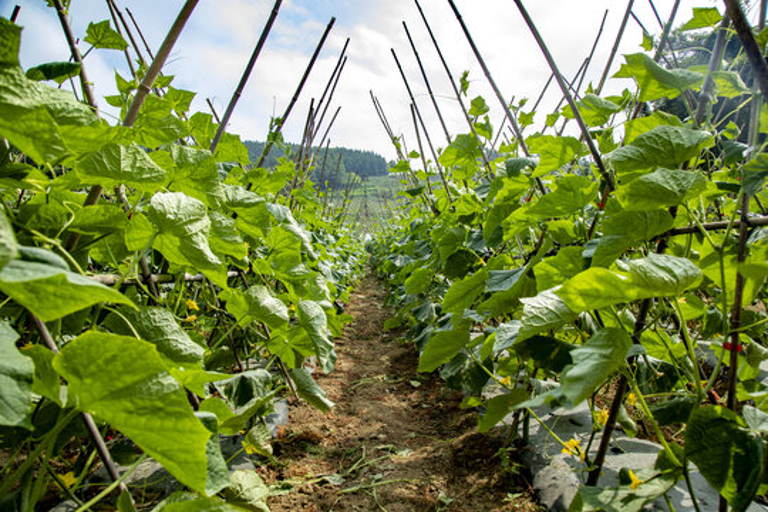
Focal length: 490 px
Q1. Could you estimate how far the broad green leaf at (137,400) is from the camera?
A) 33.1 inches
B) 58.4 inches
C) 18.8 inches
A1. C)

Q2. Estimate the physical length of the broad green leaf at (137,400) from the picture.
A) 3.5 inches
B) 7.1 inches
A2. B)

